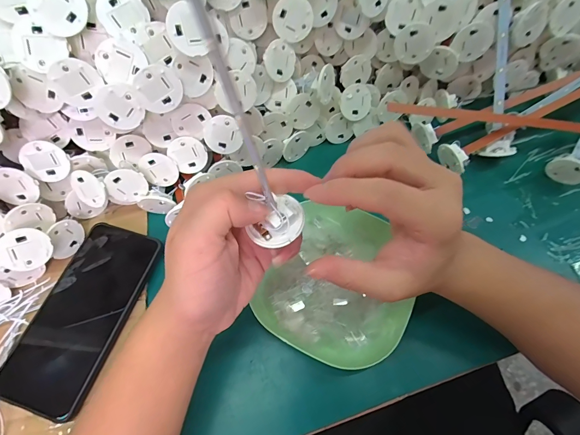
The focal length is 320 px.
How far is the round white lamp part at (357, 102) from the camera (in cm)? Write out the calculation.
Opposite edges: (355, 83), (355, 121)
Actual size: about 4.4 cm
Apparent size = 121 - 83 = 38 px
Distance = focal length * actual size / apparent size = 320 * 4.4 / 38 = 37.1 cm
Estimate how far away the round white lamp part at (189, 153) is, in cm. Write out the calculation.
Opposite edges: (167, 155), (207, 155)
Actual size: about 4.2 cm
Apparent size = 207 - 167 = 40 px
Distance = focal length * actual size / apparent size = 320 * 4.2 / 40 = 33.6 cm
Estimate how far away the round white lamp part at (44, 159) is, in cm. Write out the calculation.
Opposite edges: (19, 160), (69, 160)
Actual size: about 4.7 cm
Apparent size = 69 - 19 = 50 px
Distance = focal length * actual size / apparent size = 320 * 4.7 / 50 = 30.1 cm
